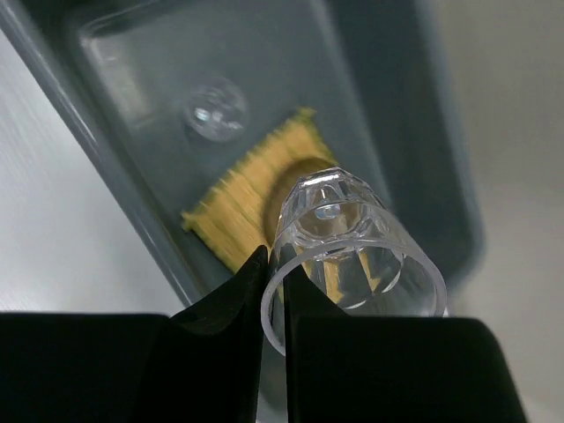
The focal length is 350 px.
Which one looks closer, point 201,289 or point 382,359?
point 382,359

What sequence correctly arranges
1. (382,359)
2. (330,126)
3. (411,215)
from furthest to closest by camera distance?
(411,215), (330,126), (382,359)

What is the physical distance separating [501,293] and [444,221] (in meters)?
0.217

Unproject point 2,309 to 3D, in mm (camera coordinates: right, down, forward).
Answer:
(-306, 107, 364)

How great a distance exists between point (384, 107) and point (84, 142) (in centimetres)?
37.3

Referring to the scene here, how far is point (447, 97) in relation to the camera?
1.325 ft

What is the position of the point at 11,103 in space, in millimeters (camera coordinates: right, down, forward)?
(-274, -104, 338)

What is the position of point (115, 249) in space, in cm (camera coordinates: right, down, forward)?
(-20.4, 4.8, 40.2)

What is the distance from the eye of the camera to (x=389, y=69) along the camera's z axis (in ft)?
1.438

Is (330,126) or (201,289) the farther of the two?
(330,126)

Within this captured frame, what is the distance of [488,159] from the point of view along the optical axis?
1.632 feet

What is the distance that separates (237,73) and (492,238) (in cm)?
46.6

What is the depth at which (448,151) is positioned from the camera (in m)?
0.430

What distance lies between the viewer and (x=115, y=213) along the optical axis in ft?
1.296

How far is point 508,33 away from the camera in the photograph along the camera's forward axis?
0.401 metres

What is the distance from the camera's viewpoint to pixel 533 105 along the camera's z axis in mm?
413

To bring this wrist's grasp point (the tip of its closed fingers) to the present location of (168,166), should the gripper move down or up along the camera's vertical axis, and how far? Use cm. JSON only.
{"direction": "up", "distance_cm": 6.9}

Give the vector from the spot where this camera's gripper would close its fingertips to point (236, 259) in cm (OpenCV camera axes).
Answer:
(-6.4, 4.7, 30.8)

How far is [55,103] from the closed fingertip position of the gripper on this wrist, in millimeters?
202

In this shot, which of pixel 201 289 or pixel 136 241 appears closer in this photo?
pixel 201 289

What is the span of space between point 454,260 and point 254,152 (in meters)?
0.310

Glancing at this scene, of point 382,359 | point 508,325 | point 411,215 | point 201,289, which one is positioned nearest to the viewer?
point 382,359

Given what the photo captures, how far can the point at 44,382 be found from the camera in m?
0.030

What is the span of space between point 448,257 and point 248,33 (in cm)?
40.0

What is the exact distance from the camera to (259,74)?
439 millimetres

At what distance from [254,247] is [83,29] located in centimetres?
30.9

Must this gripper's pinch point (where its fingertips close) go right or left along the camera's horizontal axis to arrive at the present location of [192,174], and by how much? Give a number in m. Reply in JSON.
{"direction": "left", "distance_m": 0.113}
